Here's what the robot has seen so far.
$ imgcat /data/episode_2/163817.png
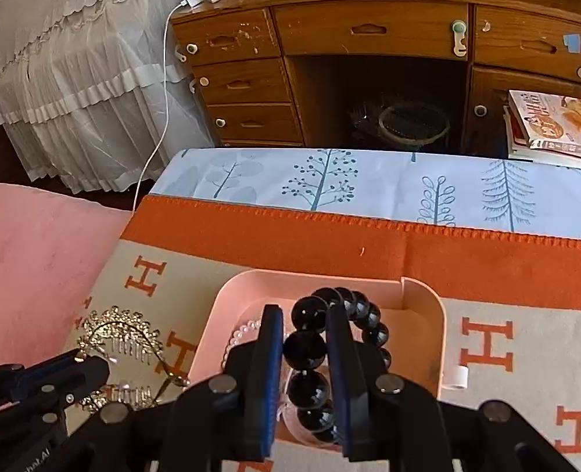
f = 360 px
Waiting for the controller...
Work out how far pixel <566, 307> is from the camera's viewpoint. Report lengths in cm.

about 23.7cm

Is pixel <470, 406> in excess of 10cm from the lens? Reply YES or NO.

YES

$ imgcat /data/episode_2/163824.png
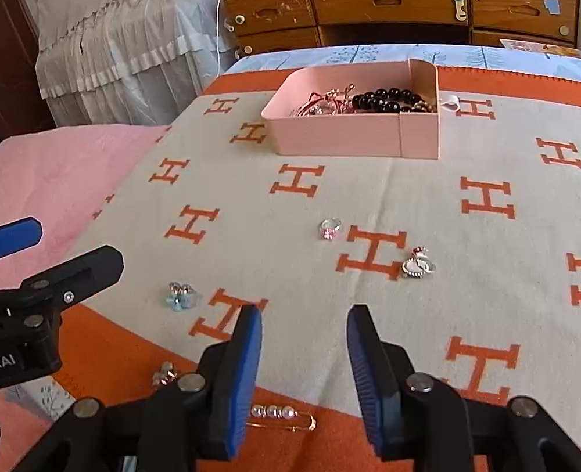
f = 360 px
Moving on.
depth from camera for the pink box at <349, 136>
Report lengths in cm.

about 32.1cm

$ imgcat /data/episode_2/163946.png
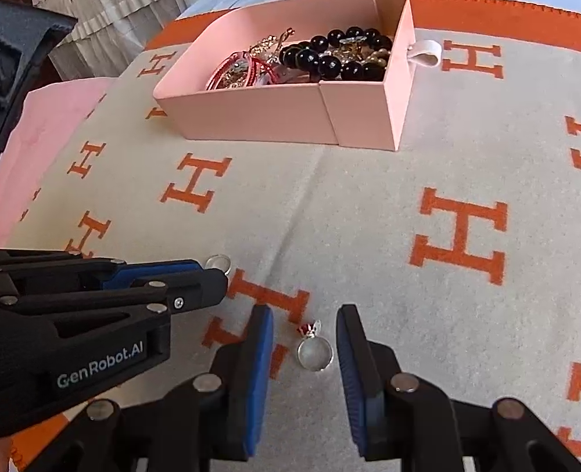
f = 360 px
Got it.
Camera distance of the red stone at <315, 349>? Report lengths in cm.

about 15.5cm

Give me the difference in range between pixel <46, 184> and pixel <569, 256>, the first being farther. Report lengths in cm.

about 20.2cm

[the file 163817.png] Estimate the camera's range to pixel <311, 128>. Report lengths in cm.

about 111.8cm

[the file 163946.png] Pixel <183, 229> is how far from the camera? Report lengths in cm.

about 22.0cm

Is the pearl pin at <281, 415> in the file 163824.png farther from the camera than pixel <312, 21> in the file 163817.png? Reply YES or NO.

NO

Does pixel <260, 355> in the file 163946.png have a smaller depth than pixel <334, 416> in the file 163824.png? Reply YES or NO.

YES

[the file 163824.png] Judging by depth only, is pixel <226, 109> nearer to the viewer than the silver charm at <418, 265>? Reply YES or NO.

NO

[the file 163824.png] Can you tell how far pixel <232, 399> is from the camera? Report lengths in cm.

about 7.5cm

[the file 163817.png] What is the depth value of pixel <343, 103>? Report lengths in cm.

about 122.4cm

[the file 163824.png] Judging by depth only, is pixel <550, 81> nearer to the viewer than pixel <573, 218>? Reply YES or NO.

NO

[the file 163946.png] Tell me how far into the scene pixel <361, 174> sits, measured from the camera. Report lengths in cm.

about 19.4cm

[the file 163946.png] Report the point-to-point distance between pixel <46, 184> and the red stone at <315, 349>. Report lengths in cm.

about 35.5cm

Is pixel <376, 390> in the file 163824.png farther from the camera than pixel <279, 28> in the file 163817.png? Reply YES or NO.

NO

